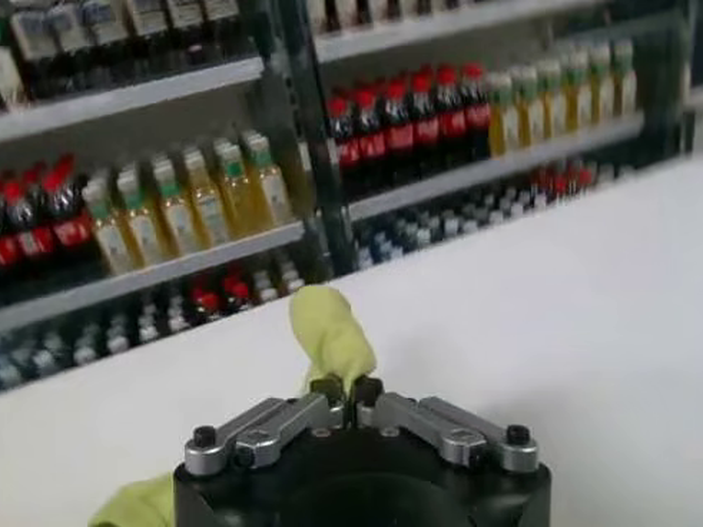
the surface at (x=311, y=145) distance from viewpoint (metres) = 0.945
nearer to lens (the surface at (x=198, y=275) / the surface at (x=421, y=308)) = surface at (x=421, y=308)
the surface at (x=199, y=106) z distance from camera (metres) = 1.215
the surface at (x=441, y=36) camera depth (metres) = 1.409
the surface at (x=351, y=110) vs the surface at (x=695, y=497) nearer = surface at (x=695, y=497)
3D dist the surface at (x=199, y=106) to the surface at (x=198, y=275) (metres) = 0.445
